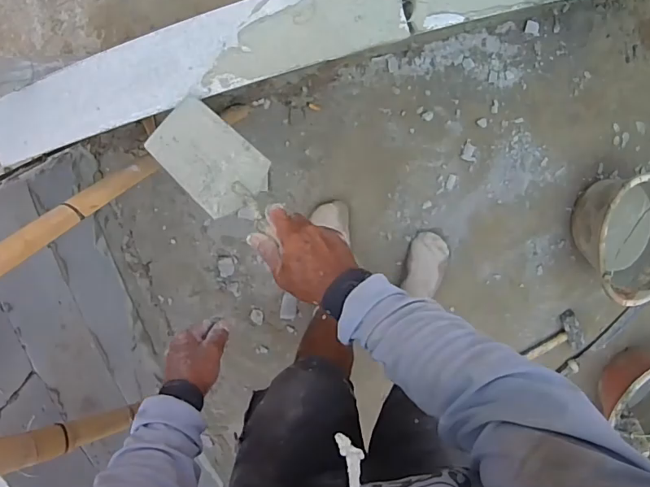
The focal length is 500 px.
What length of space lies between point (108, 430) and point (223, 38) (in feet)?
1.882

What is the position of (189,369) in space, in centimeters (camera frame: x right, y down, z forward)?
(-14.4, 14.1, 52.6)

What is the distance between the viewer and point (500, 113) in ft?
3.204

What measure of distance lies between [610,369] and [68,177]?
1.401m

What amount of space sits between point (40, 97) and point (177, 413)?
1.443 feet

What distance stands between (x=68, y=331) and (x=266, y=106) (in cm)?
58.2

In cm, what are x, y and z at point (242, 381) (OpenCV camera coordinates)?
(-19.0, 33.5, 116.8)

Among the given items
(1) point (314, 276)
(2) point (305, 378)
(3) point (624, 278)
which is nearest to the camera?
(1) point (314, 276)

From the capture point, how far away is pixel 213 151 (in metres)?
0.572

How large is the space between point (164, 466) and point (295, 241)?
0.262 m

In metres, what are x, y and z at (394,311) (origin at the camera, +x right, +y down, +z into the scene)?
(0.063, 0.063, 0.453)

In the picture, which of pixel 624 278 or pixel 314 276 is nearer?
pixel 314 276

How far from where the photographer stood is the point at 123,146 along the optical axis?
969 millimetres

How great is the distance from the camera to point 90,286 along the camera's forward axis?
3.092 ft

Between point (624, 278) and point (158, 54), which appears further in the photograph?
point (624, 278)

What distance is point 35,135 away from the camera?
1.918ft

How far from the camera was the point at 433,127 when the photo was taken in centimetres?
98.8

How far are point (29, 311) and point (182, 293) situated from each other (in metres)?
0.401

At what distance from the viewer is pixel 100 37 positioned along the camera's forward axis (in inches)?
35.33

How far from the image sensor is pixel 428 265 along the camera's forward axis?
1066 millimetres

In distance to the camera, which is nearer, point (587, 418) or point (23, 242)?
point (587, 418)

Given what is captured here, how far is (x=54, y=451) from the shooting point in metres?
0.516

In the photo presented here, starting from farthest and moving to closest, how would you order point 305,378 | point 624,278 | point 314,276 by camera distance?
point 624,278, point 305,378, point 314,276
